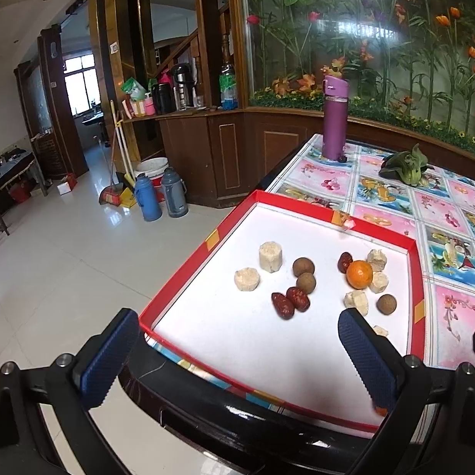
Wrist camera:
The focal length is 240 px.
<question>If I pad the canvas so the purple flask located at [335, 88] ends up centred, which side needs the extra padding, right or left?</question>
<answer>right</answer>
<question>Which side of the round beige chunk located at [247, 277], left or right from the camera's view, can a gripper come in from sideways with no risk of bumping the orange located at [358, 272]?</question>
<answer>left</answer>
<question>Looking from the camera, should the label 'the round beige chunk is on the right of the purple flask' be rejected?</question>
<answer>yes</answer>
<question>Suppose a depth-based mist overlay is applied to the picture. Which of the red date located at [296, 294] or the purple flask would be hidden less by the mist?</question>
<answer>the red date</answer>
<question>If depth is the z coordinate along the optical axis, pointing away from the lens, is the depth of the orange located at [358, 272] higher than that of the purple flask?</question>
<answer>no</answer>
